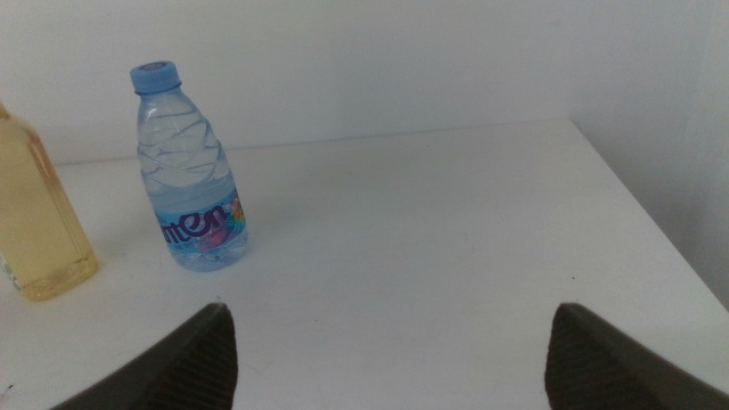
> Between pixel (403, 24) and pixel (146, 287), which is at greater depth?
pixel (403, 24)
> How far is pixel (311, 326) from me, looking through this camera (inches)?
14.0
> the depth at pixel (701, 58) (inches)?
23.0
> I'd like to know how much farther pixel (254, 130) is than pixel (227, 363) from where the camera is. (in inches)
20.5
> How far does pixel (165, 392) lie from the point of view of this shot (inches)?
3.3
